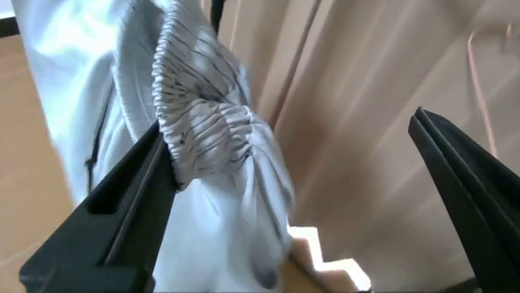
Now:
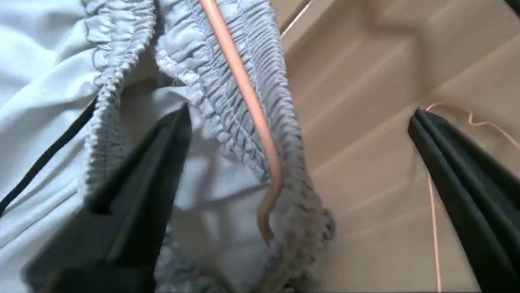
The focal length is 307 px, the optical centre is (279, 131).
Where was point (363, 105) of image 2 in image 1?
[404, 56]
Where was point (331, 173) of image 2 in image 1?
[397, 133]
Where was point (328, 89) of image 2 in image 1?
[369, 54]
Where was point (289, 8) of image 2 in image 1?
out of view
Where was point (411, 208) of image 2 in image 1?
[487, 143]
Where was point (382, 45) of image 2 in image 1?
out of view
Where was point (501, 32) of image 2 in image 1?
out of view
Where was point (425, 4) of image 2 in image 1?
out of view
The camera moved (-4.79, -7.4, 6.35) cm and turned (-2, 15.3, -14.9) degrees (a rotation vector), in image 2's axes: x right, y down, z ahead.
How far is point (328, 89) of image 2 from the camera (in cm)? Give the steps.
Match in image 1: (369, 54)
Lens distortion: small
Corrected for the turn = (369, 54) rotated by (2, -15.3, 14.9) degrees = (303, 61)
Disparity in y = 61 − 89 = -28 px
Pixels from centre = 61 − 131 = -70 px
Depth = (focal length × move down − pixels from centre × move ahead) ÷ disparity = (307 × (-7.4) − (-70) × 6.35) ÷ (-28) = (-2271.8 − (-444.5)) ÷ (-28) = -1827.3 ÷ (-28) = 65.3 cm
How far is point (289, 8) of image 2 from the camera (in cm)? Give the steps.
Match in image 1: out of view, so can't triangulate
Depth by eye ≈ 60.5 cm
